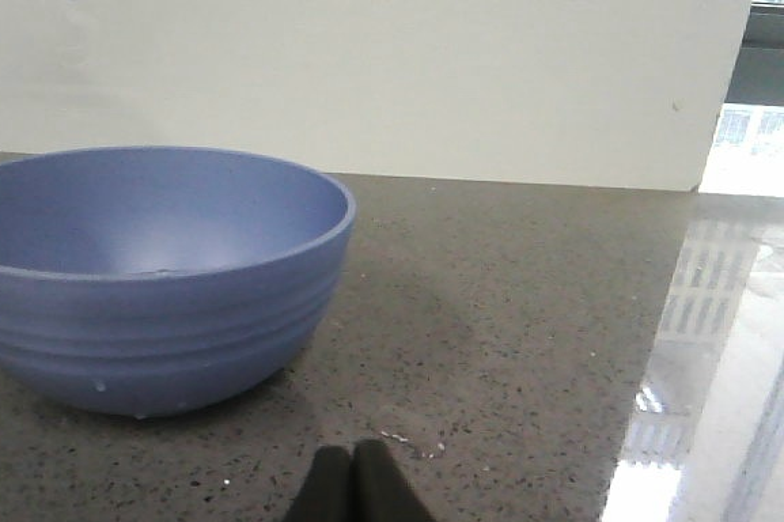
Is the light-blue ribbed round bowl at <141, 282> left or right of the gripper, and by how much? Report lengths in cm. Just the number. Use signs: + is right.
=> -6
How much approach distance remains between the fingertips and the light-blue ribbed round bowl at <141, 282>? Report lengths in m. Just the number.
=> 0.07
